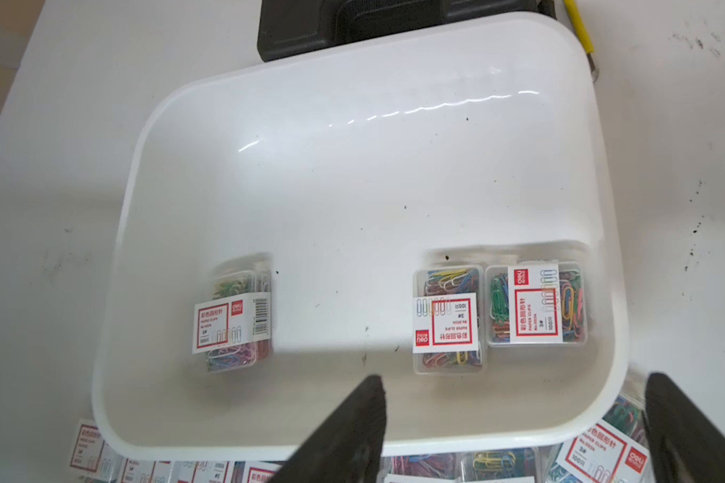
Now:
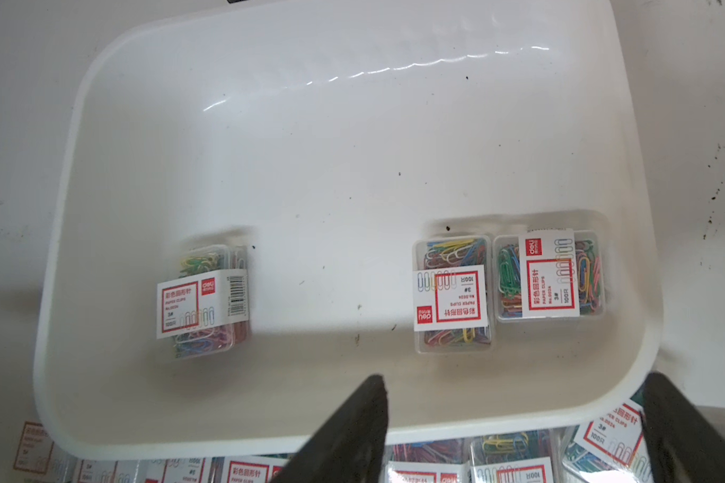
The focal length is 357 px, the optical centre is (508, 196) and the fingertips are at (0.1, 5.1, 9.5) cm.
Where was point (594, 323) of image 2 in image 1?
[577, 350]
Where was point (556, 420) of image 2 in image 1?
[537, 439]
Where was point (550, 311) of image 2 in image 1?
[535, 337]
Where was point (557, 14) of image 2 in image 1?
[544, 65]
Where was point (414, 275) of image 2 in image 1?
[414, 301]
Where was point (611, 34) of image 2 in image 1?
[587, 87]
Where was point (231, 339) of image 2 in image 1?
[255, 355]
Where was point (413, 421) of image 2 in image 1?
[410, 435]
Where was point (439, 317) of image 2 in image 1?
[435, 340]
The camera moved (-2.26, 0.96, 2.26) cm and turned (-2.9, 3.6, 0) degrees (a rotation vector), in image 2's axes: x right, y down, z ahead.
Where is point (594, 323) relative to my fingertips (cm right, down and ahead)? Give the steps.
In image 1: (577, 350)
Lens distortion: small
Corrected for the turn = (577, 350) rotated by (2.9, -3.6, 0) degrees = (553, 328)
Parallax in x = 553 - 594 = -41 px
Pixels from centre = 553 - 508 = 45 px
Depth = (focal length × move right - pixels from centre × move ahead) / parallax = (357 × (-2.26) - 45 × 2.26) / (-41) = (-806.82 - 101.7) / (-41) = -908.52 / (-41) = 22.2 cm
Right of the camera ≈ 5.3 cm
Down from the camera ≈ 7.4 cm
Offset = (right, down, depth) - fingertips = (5.3, 7.4, 22.2) - (0.1, 5.1, 9.5) = (5.2, 2.3, 12.7) cm
Between the fingers? no
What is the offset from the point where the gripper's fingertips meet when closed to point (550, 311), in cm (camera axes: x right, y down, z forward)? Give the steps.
In image 1: (535, 337)
Lens distortion: small
Corrected for the turn = (535, 337) rotated by (2.9, -3.6, 0) degrees = (512, 316)
Parallax in x = 512 - 550 = -38 px
Pixels from centre = 512 - 508 = 4 px
Depth = (focal length × move right - pixels from centre × move ahead) / parallax = (357 × (-2.26) - 4 × 2.26) / (-38) = (-806.82 - 9.04) / (-38) = -815.86 / (-38) = 21.5 cm
Right of the camera ≈ 2.5 cm
Down from the camera ≈ 6.5 cm
Offset = (right, down, depth) - fingertips = (2.5, 6.5, 21.5) - (0.1, 5.1, 9.5) = (2.4, 1.4, 12.0) cm
Between the fingers? no
